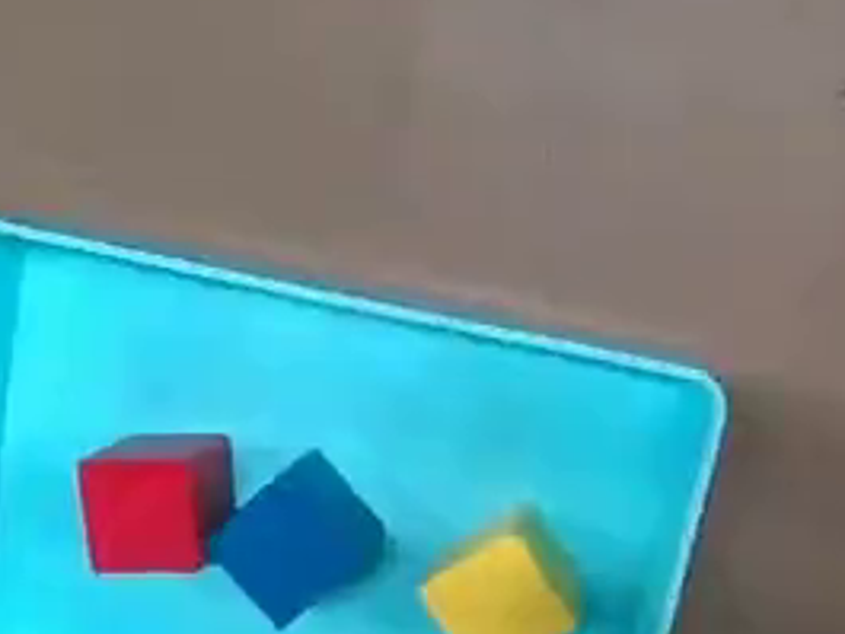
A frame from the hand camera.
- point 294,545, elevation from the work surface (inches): 2.0
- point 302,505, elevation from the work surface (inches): 1.9
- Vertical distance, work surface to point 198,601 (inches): 0.0
